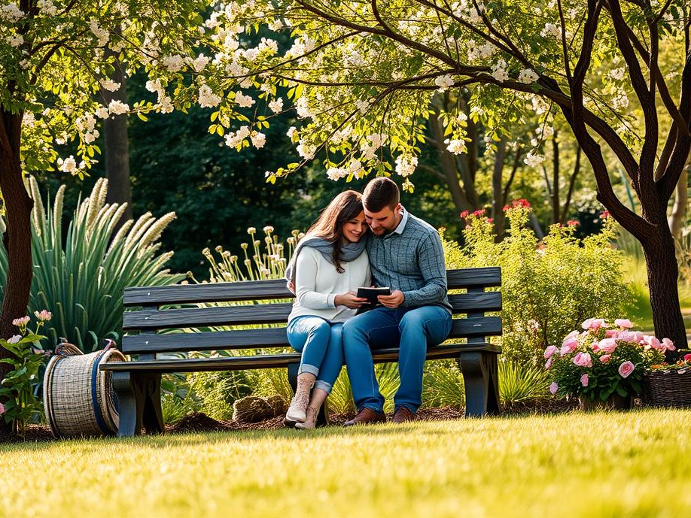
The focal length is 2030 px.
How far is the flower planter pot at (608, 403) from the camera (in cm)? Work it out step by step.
Endpoints: (578, 403), (632, 402)
Actual size ≈ 33.4 cm
Apparent size = √((632 − 578)² + (403 − 402)²) = 54 px
Distance from the camera = focal length × actual size ÷ apparent size = 2030 × 33.4 ÷ 54 = 1255.6 cm
